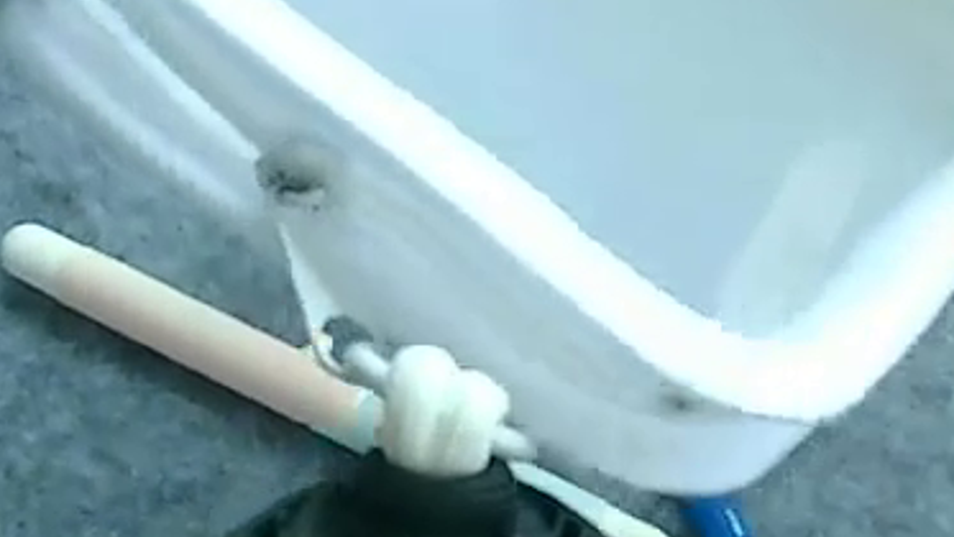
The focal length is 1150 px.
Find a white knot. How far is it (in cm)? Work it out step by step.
Pixel: (446, 407)
Opposite edges: (384, 395), (495, 434)
Span in pixels = sqrt((495 - 384)^2 + (434 - 395)^2) = 118 px
Physical span: about 1.3 cm
Distance = focal length * physical span / span in pixels = 1150 * 1.3 / 118 = 12.7 cm
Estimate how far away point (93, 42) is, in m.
0.153
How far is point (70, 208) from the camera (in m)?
0.236
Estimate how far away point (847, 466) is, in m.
0.219
